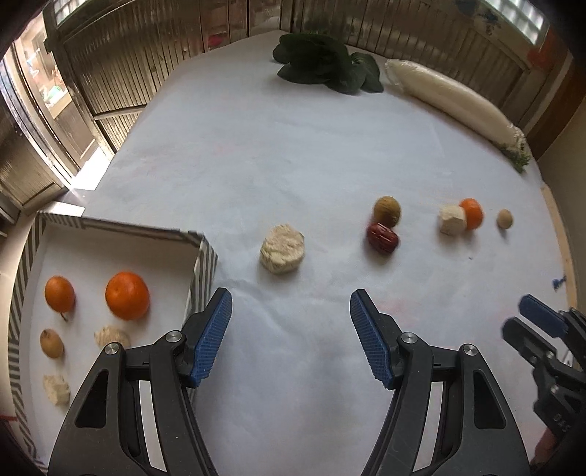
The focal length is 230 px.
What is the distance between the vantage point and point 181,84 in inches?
10.38

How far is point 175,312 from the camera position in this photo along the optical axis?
0.133m

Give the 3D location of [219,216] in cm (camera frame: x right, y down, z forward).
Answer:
(-5.4, -1.8, 16.8)

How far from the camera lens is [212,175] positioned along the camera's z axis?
185mm

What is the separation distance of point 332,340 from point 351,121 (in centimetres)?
22.8

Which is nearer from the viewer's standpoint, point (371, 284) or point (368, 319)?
point (368, 319)

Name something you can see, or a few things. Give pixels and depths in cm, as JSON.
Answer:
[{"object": "brown fruit", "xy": [387, 211], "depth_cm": 15.7}, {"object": "pale chunk", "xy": [282, 249], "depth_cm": 14.3}, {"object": "red date", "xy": [383, 238], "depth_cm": 15.1}, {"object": "striped box", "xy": [202, 254], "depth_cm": 12.0}]

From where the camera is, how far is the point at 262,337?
5.28 inches

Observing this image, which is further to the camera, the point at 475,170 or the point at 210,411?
the point at 475,170

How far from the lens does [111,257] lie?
5.63 inches

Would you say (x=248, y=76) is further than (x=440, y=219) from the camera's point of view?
Yes

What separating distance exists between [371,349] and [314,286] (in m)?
0.072

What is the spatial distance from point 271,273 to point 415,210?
0.460ft

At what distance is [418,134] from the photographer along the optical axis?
0.768 feet

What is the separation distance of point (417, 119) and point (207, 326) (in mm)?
341

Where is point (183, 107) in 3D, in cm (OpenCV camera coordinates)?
(-13.8, -17.1, 23.3)

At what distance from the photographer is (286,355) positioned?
0.130m

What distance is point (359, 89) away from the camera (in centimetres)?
26.8
